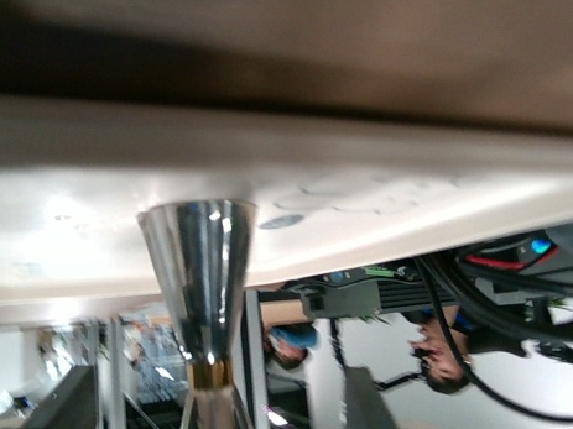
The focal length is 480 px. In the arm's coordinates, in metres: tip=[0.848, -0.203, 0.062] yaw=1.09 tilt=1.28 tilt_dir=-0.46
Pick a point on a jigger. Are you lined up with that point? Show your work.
Jigger: at (203, 288)
Where the gripper would land if lowered straight down: (203, 222)
Offset right in the image ≈ 0.000 m
Offset up in the image ≈ 0.028 m, ignoring height (the point only appears below the landing spot because of the viewpoint)
Image right, in the arm's axes = (cos(yaw), sin(yaw)) = (cos(1.09), sin(1.09)) = (0.462, 0.887)
Image up, in the arm's axes = (-sin(yaw), cos(yaw)) = (-0.887, 0.462)
Move = offset right * image right + offset up * image up = 0.000 * (0.462, 0.887) + 0.028 * (-0.887, 0.462) = (-0.025, 0.013) m
New position = tip + move = (0.848, -0.203) + (-0.025, 0.013) = (0.823, -0.190) m
Length of the move = sqrt((-0.025)^2 + 0.013^2) = 0.028 m
Lined up (within 0.02 m)? 0.028 >= 0.02, so no
